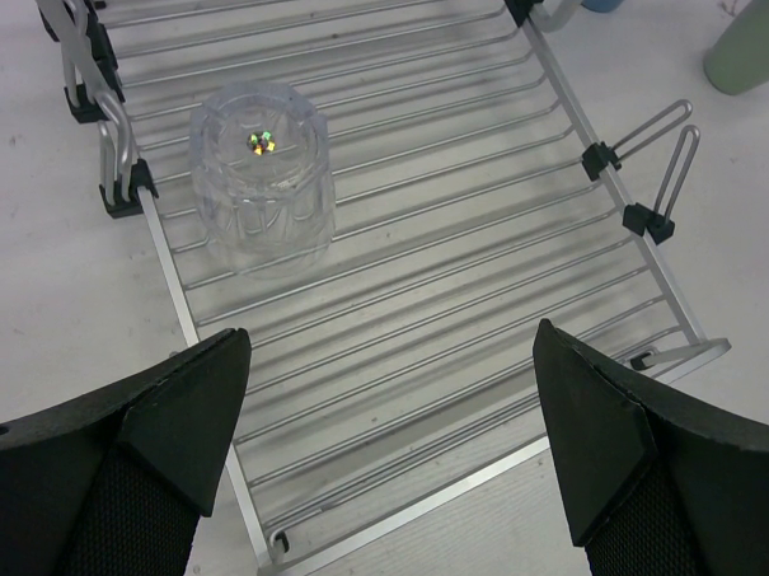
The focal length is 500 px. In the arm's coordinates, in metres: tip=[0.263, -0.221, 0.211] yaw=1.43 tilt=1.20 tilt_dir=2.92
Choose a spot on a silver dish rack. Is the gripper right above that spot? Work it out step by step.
Silver dish rack: at (390, 398)
Where the gripper would land: (337, 417)
Gap right in the image ~ 0.036 m
Gap up in the image ~ 0.013 m
Image right, in the arm's axes = (cos(yaw), sin(yaw)) = (cos(1.43), sin(1.43)) = (0.140, 0.990)
Image up, in the arm's axes = (-sin(yaw), cos(yaw)) = (-0.990, 0.140)
Move = gap right * image right + gap up * image up = 0.036 * (0.140, 0.990) + 0.013 * (-0.990, 0.140) = (-0.008, 0.037) m
Goal = tip + move = (0.263, -0.221) + (-0.008, 0.037) = (0.255, -0.184) m
Length of the move = sqrt((-0.008)**2 + 0.037**2) = 0.038 m
Lined up (within 0.02 m)? 0.038 >= 0.02, so no
